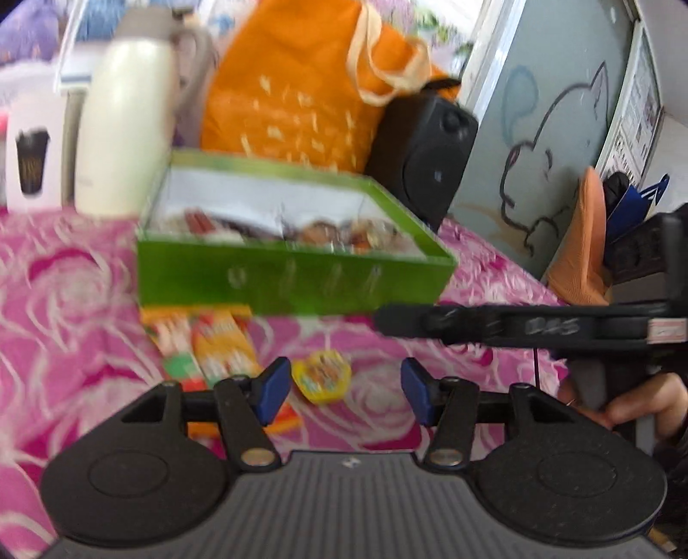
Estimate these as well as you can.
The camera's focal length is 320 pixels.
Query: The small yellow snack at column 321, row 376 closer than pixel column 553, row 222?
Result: Yes.
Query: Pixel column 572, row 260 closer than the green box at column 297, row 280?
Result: No.
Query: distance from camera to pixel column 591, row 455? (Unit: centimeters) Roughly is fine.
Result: 5 cm.
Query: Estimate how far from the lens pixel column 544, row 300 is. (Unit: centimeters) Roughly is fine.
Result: 52 cm.
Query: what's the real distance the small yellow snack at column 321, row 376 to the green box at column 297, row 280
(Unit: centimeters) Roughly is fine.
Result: 8 cm.
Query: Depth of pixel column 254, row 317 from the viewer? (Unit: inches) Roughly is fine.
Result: 10 in.
